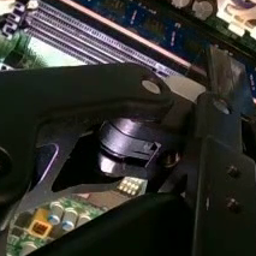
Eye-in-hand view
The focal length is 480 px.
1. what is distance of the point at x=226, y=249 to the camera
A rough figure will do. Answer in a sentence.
The point at x=226, y=249 has a depth from the camera of 7 cm.
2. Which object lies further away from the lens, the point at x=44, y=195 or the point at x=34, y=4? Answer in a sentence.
Depth comparison of the point at x=44, y=195 and the point at x=34, y=4: the farther is the point at x=34, y=4.
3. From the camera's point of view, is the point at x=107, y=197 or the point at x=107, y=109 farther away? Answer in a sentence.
Seen from the camera, of the point at x=107, y=109 and the point at x=107, y=197 the further one is the point at x=107, y=197.
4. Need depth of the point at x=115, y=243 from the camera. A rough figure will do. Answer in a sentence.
The point at x=115, y=243 has a depth from the camera of 8 cm.
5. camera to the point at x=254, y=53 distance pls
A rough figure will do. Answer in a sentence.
The point at x=254, y=53 has a depth from the camera of 18 cm.
